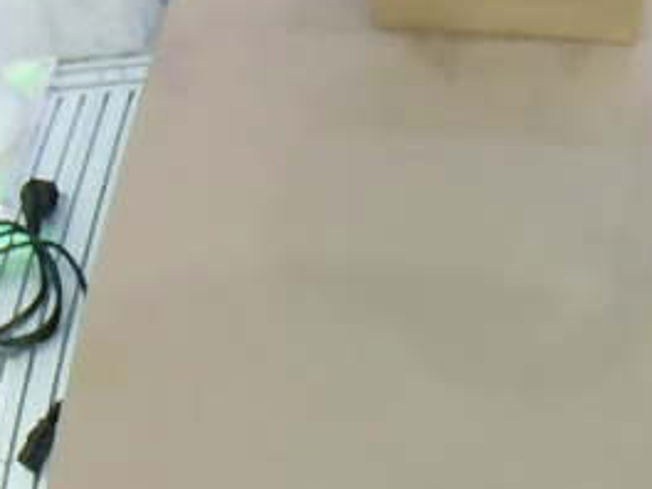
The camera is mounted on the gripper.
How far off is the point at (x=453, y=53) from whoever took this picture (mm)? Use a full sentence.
The range from the camera to the point at (x=453, y=53) is 796mm.
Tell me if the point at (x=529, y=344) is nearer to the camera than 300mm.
no
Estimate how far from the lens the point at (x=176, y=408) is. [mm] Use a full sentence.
The image puts the point at (x=176, y=408) at a depth of 598mm.
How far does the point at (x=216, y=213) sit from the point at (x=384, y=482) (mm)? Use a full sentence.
The direct distance between the point at (x=384, y=482) and the point at (x=216, y=213) works out to 264mm.
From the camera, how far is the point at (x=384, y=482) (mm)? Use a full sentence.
The point at (x=384, y=482) lies at roughly 544mm from the camera.
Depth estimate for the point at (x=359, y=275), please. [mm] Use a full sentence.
The distance between the lens and the point at (x=359, y=275) is 649mm.
